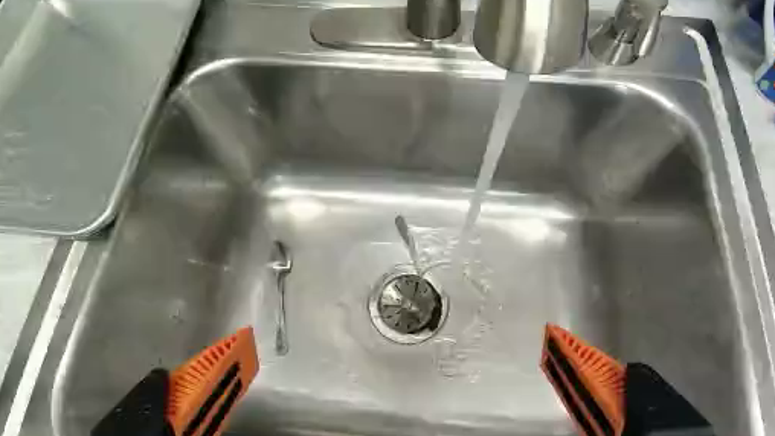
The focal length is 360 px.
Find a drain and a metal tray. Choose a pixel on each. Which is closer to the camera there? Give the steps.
Drain: at (408, 305), depth ≈ 51.8 cm
Metal tray: at (28, 144), depth ≈ 34.9 cm
Compare the depths: 34.9 < 51.8
Closer to the camera: metal tray
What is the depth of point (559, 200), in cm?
51.8
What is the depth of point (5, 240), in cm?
32.0
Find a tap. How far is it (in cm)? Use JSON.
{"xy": [530, 22], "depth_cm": 15.5}
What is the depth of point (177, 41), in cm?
35.8
